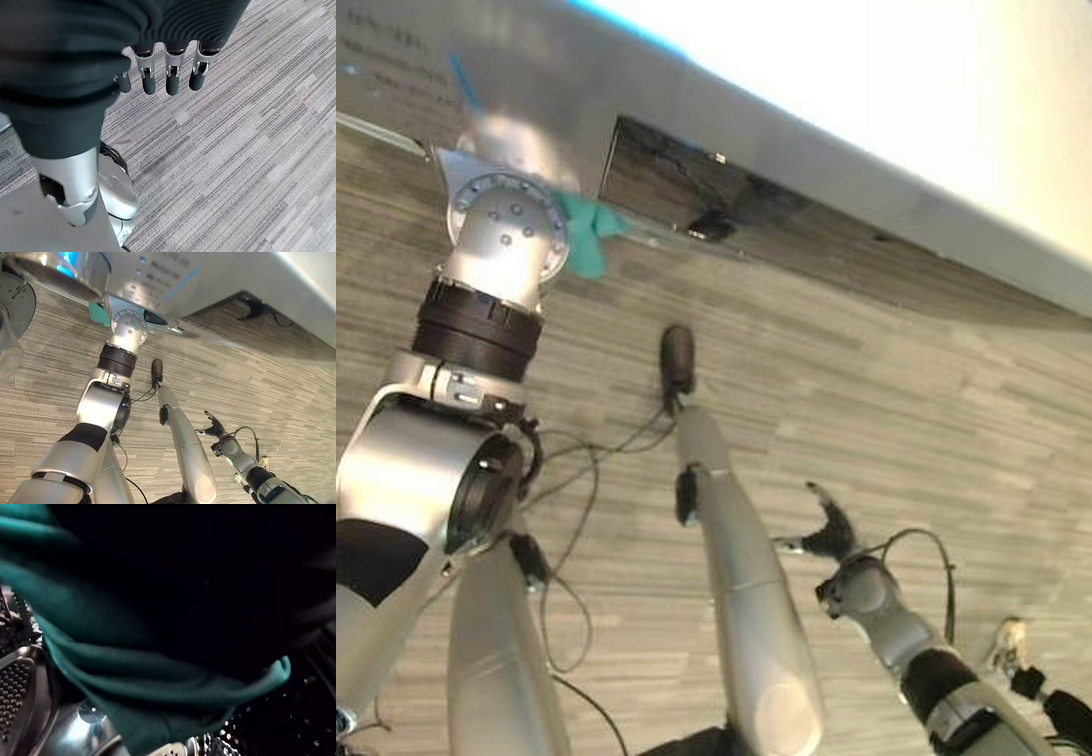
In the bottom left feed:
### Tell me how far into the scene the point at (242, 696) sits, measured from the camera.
~8.1 centimetres

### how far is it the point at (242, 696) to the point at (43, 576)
~10.3 centimetres

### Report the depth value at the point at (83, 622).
~7.0 centimetres

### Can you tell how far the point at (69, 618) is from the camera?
~7.0 centimetres

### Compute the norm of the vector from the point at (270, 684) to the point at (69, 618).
~10.1 centimetres

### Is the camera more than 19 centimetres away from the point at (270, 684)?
no

